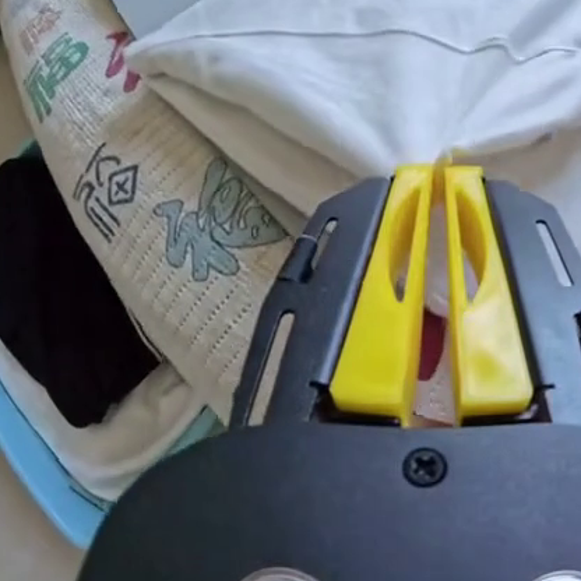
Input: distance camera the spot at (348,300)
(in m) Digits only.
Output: 0.083
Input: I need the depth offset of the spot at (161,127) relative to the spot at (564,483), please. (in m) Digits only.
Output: 0.259
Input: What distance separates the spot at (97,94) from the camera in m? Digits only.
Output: 0.336
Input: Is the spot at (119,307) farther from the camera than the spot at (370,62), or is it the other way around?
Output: spot at (119,307)
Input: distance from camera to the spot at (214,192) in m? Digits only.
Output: 0.277
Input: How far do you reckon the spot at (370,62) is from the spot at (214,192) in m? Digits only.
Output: 0.142
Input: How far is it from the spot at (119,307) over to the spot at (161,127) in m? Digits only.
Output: 0.309
